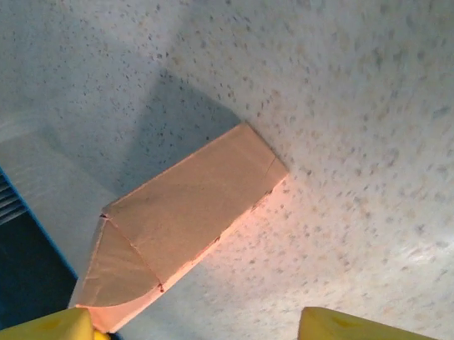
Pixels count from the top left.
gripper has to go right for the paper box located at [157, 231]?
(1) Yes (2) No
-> (2) No
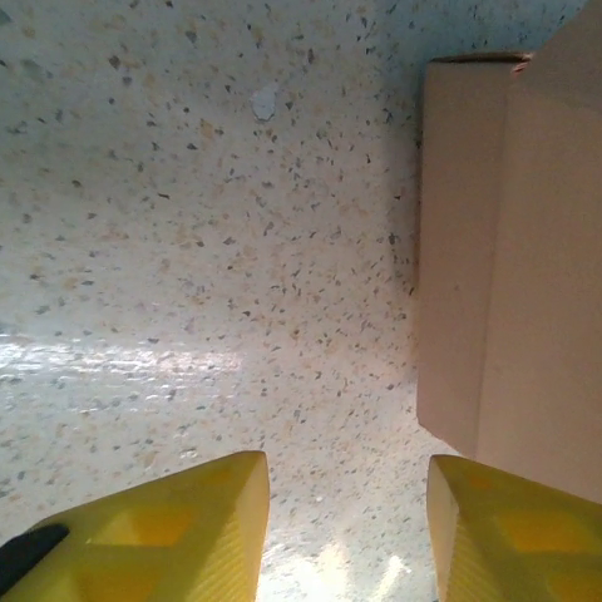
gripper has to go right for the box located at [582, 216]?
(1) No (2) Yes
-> (2) Yes
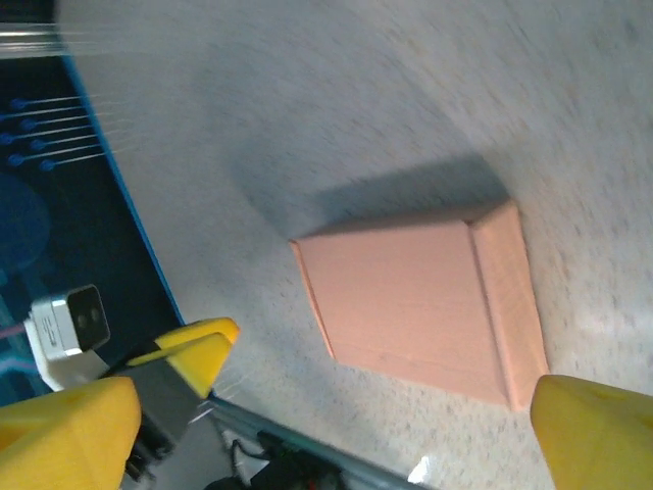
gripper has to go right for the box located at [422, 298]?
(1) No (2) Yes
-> (2) Yes
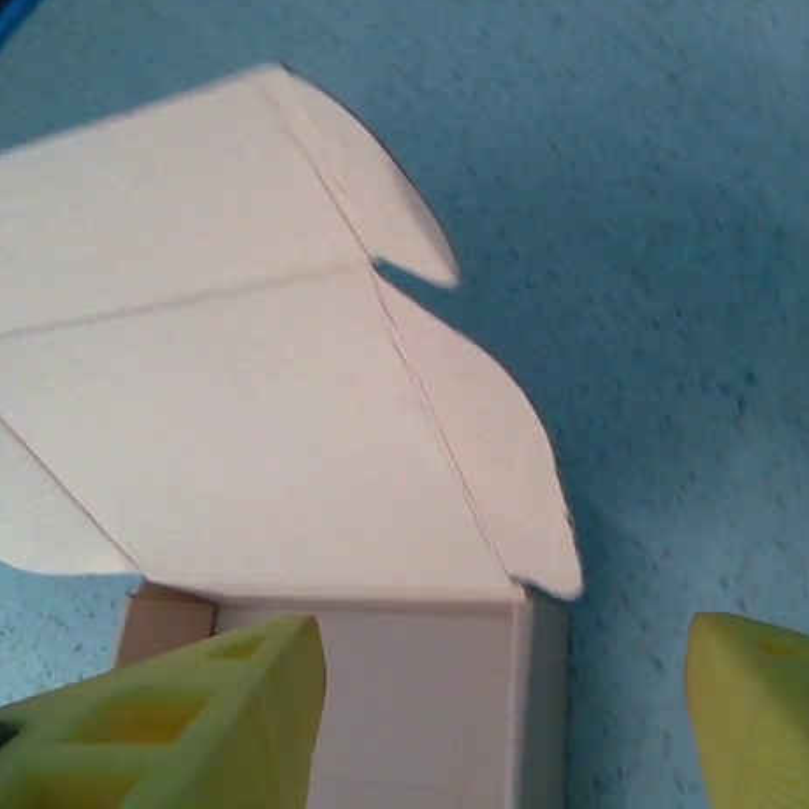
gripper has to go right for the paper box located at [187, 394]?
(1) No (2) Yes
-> (1) No
